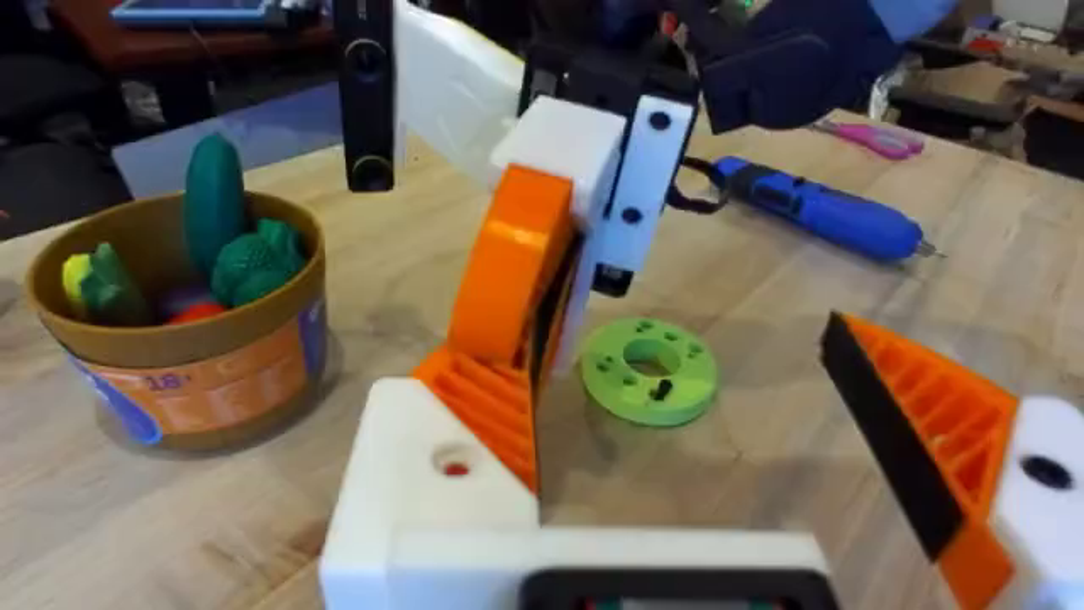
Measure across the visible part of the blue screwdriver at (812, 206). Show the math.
Real size ≈ 4.2 cm
Edges: (804, 228), (821, 186)
Size in pixels = sqrt((821 - 804)^2 + (228 - 186)^2) = 45 px
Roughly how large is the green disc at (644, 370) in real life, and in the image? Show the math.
Real size ≈ 8.6 cm
Edges: (584, 350), (713, 393)
Size in pixels = sqrt((713 - 584)^2 + (393 - 350)^2) = 136 px
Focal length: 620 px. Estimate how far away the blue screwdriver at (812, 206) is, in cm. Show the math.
Distance from the camera = focal length * real size / size in pixels = 620 * 4.2 / 45 = 57.9 cm
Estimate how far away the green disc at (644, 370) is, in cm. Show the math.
Distance from the camera = focal length * real size / size in pixels = 620 * 8.6 / 136 = 39.2 cm
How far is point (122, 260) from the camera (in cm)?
36.2
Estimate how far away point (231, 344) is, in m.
0.297
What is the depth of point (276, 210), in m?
0.374
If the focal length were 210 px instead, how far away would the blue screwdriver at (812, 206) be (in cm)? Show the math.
Distance from the camera = focal length * real size / size in pixels = 210 * 4.2 / 45 = 19.6 cm
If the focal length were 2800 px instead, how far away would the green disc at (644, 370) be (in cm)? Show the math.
Distance from the camera = focal length * real size / size in pixels = 2800 * 8.6 / 136 = 177.1 cm
